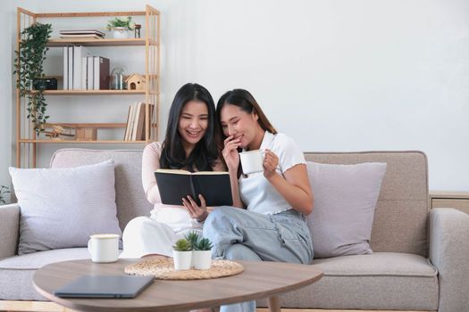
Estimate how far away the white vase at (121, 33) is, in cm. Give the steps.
Edges: (112, 32), (129, 32)
True size: about 12.2 cm
Size in pixels = 129 - 112 = 17 px
Focal length: about 720 px
Depth = focal length * true size / size in pixels = 720 * 12.2 / 17 = 516.7 cm
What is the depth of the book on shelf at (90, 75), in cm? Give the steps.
Edges: (90, 56), (90, 90)
True size: about 23.7 cm
Size in pixels = 90 - 56 = 34 px
Depth = focal length * true size / size in pixels = 720 * 23.7 / 34 = 501.9 cm
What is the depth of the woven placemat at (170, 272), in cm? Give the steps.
Edges: (124, 268), (243, 268)
True size: about 31.2 cm
Size in pixels = 243 - 124 = 119 px
Depth = focal length * true size / size in pixels = 720 * 31.2 / 119 = 188.8 cm
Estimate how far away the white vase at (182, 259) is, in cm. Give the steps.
Edges: (182, 251), (182, 270)
True size: about 5.0 cm
Size in pixels = 270 - 251 = 19 px
Depth = focal length * true size / size in pixels = 720 * 5.0 / 19 = 189.5 cm
